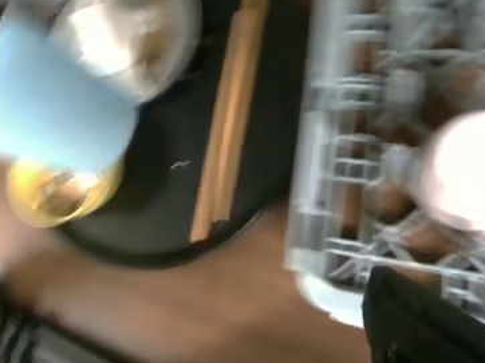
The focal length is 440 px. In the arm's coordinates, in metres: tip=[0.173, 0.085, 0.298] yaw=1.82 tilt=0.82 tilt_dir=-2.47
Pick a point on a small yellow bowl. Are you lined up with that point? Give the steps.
Small yellow bowl: pixel (55, 196)
Spot straight below the gripper: (323, 269)
Error right in the picture ≈ -0.277 m
Error up in the picture ≈ 0.074 m
Picture right, in the arm's axes = (cos(yaw), sin(yaw)) = (cos(1.82), sin(1.82)) = (-0.247, 0.969)
Picture up, in the arm's axes = (-sin(yaw), cos(yaw)) = (-0.969, -0.247)
Move = error right × picture right + error up × picture up = -0.277 × (-0.247, 0.969) + 0.074 × (-0.969, -0.247) = (-0.003, -0.287) m
New position = tip + move = (0.173, 0.085) + (-0.003, -0.287) = (0.170, -0.202) m
Length of the move = √((-0.003)² + (-0.287)²) = 0.287 m
Lined up (within 0.02 m)? 0.287 ≥ 0.02, so no
